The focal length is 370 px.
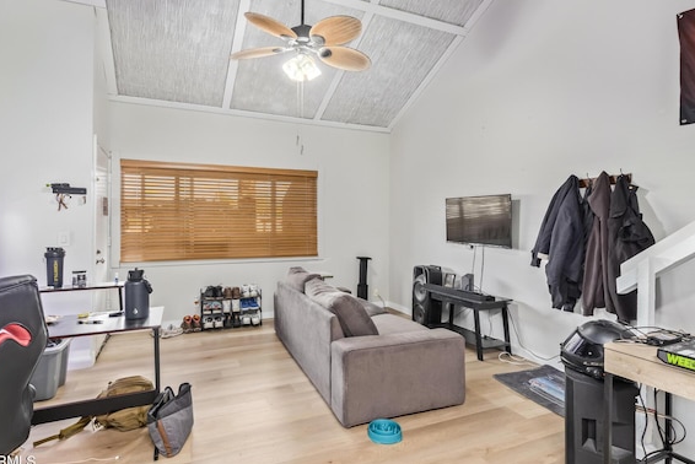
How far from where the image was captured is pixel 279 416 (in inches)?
100

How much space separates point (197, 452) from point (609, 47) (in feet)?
13.0

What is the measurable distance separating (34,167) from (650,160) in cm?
478

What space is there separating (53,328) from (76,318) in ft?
0.81

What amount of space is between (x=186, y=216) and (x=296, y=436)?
3.32m

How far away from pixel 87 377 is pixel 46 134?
6.95 feet

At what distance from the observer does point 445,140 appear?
4595mm

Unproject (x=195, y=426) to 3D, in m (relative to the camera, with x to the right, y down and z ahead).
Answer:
(-0.99, 1.27, 2.43)

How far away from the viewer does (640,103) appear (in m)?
2.61

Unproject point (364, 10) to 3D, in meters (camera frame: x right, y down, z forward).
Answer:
(0.16, -2.23, 3.65)

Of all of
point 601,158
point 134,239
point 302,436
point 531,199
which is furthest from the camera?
point 134,239

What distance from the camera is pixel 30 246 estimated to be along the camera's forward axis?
3104 mm

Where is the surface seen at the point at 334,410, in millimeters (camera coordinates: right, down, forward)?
(-89, 1210, 2539)

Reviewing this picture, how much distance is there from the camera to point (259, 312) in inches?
185

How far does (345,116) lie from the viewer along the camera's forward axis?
17.4ft

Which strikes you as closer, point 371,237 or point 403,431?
point 403,431

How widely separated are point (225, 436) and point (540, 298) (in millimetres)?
2811

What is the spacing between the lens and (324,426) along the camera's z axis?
7.96ft

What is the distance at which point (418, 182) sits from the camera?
16.9 feet

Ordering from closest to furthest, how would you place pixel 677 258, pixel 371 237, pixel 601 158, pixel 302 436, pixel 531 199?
pixel 677 258 < pixel 302 436 < pixel 601 158 < pixel 531 199 < pixel 371 237

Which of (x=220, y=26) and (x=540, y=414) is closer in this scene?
(x=540, y=414)

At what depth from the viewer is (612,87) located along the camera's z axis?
2787mm

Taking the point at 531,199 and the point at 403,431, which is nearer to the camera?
the point at 403,431
